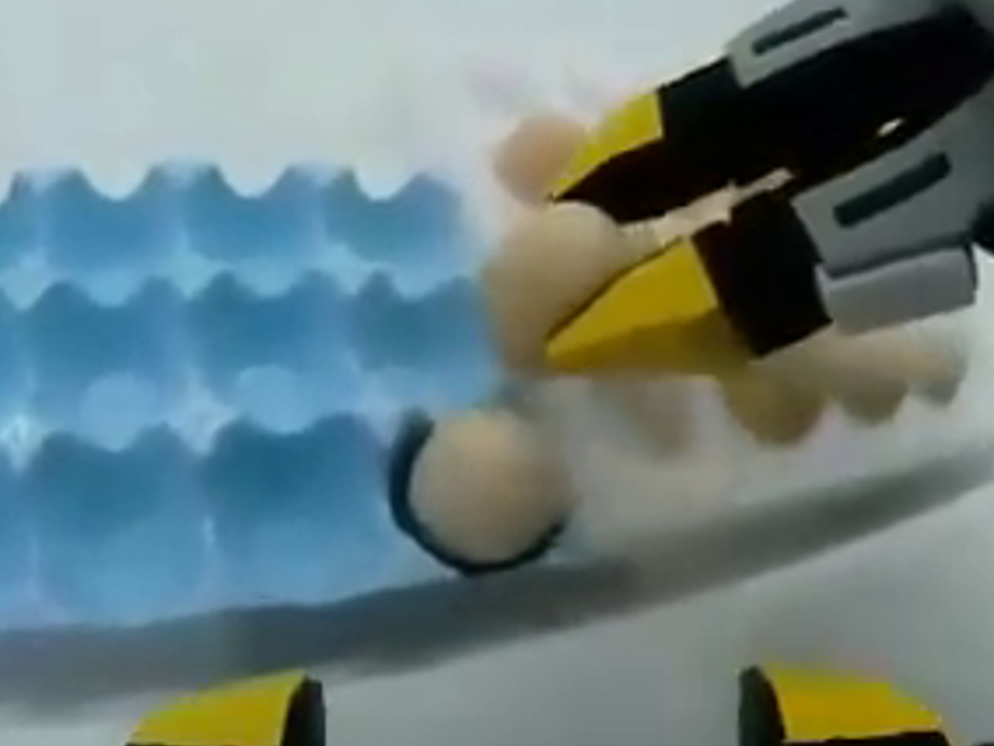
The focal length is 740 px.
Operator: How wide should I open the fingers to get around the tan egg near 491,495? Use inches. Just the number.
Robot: 1.6
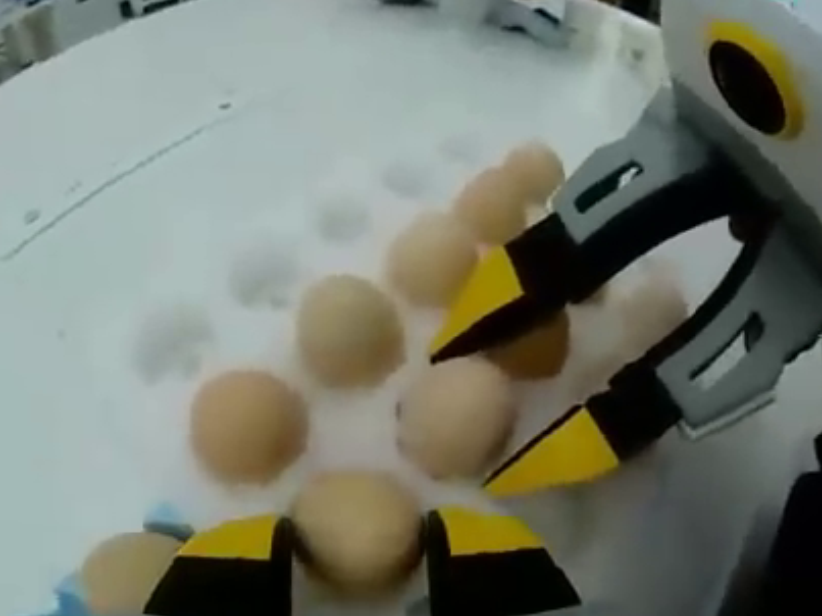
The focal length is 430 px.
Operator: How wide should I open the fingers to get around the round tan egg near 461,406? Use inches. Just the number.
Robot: 1.6
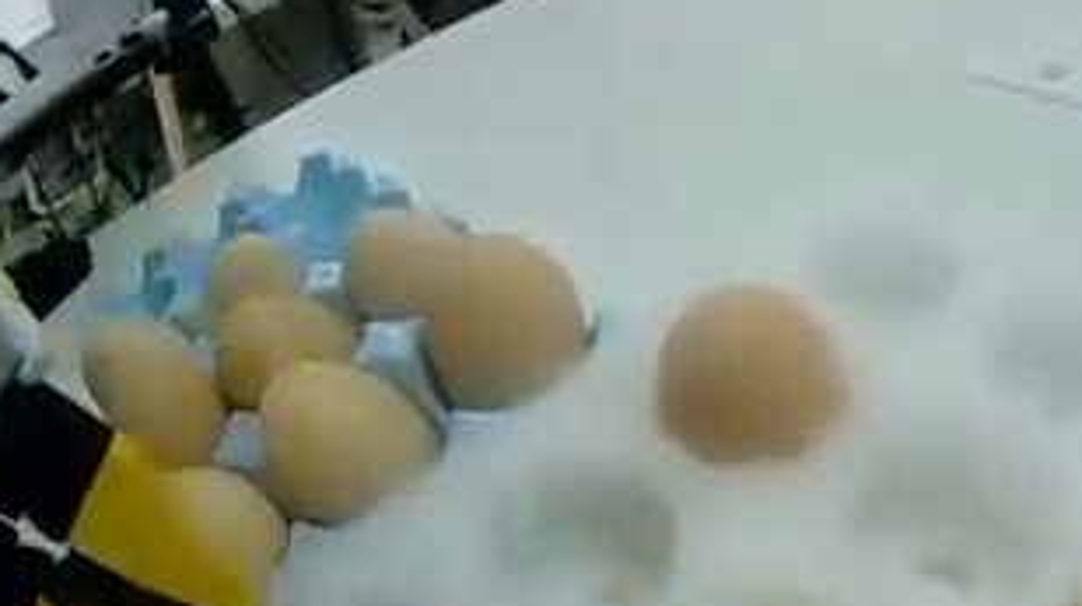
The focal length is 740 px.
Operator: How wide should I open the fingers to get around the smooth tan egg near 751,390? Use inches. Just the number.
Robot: 1.6
